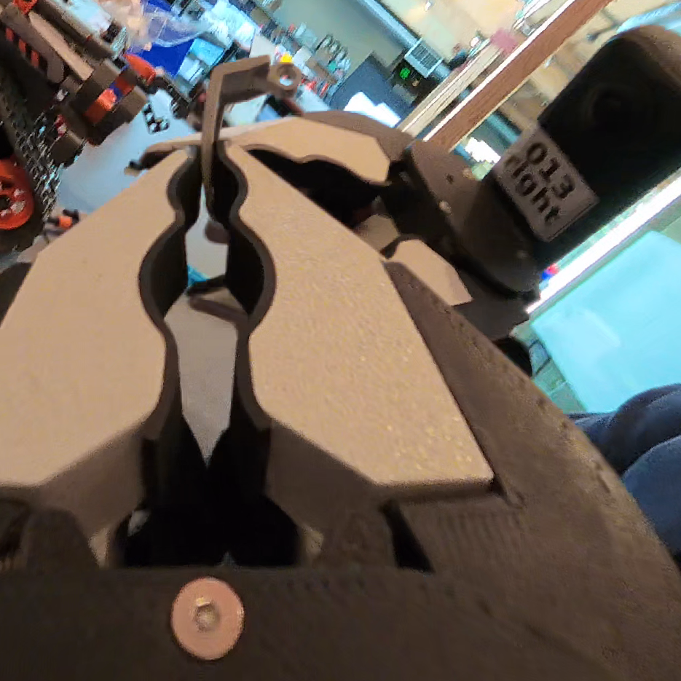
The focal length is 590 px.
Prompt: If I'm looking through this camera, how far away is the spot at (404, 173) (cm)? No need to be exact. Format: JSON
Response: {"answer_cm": 23}

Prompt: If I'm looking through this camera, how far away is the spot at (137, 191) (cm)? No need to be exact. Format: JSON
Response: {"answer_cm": 10}

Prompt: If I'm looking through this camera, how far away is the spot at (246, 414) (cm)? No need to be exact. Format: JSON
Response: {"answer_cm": 7}

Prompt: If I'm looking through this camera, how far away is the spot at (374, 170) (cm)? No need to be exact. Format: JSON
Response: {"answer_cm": 21}

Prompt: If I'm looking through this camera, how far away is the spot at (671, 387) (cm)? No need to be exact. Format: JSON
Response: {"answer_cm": 45}

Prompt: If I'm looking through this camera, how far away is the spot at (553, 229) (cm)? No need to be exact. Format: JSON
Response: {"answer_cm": 25}

